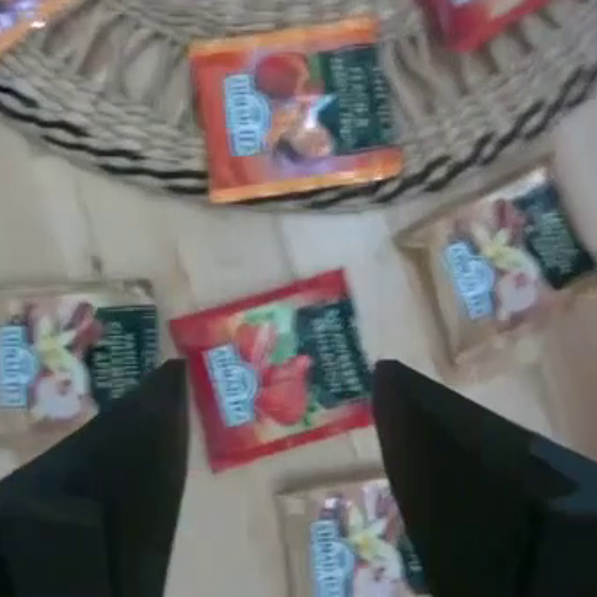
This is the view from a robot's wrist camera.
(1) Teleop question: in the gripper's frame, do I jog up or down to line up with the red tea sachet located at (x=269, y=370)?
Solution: Shift down.
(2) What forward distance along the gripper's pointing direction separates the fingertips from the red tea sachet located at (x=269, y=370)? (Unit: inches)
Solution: 4.5 inches more.
